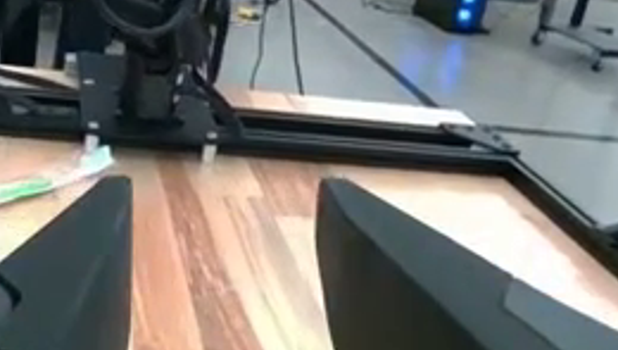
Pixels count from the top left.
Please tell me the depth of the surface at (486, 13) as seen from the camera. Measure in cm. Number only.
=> 527
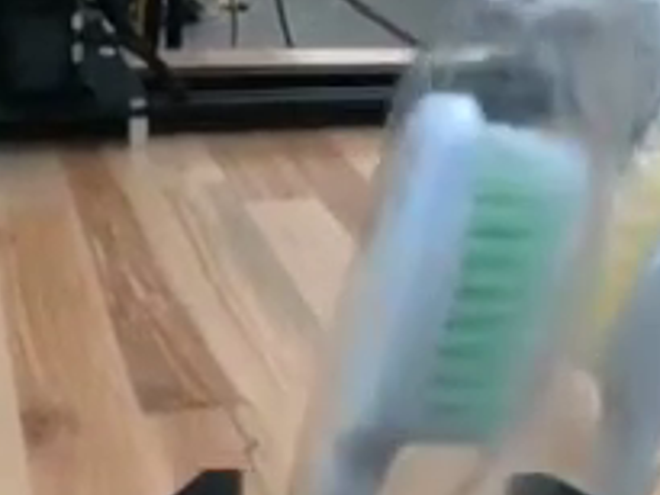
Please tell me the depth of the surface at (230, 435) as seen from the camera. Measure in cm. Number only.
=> 38
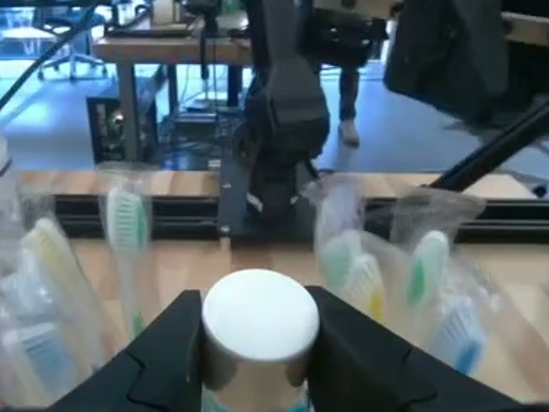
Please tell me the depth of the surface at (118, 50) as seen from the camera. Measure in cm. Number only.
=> 162
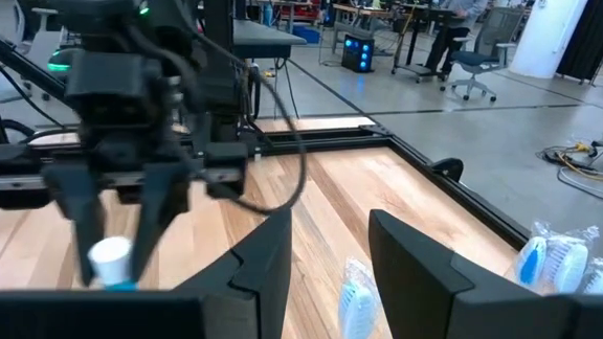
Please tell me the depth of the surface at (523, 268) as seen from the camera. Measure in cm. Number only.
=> 22
